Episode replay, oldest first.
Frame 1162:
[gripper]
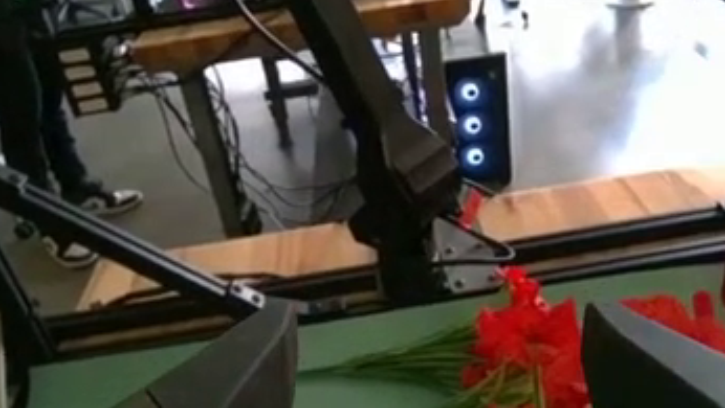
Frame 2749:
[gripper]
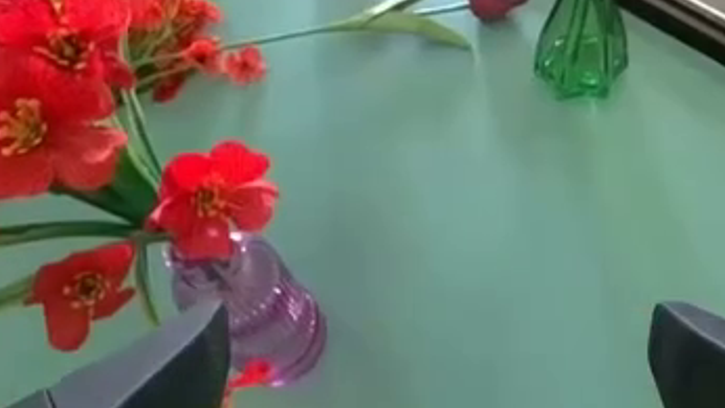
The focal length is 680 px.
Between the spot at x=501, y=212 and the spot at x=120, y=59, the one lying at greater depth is the spot at x=501, y=212.
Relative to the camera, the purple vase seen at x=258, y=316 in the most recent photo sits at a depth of 37 cm.
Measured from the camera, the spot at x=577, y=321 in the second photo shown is 39 cm away.
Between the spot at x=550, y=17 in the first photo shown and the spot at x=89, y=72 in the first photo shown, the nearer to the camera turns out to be the spot at x=89, y=72 in the first photo shown.
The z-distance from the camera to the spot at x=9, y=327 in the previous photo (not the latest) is 61 cm.
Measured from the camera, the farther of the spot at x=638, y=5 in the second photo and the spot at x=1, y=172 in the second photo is the spot at x=638, y=5 in the second photo.
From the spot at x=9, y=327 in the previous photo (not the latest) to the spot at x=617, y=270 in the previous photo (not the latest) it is 57 cm.
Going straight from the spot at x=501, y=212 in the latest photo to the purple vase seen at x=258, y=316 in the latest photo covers 18 cm.
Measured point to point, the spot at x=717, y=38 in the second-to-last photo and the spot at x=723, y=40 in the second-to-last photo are 4 cm apart.
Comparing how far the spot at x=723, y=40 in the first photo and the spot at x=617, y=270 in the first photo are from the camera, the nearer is the spot at x=617, y=270 in the first photo.
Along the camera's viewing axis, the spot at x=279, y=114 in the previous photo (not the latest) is 301 cm out.
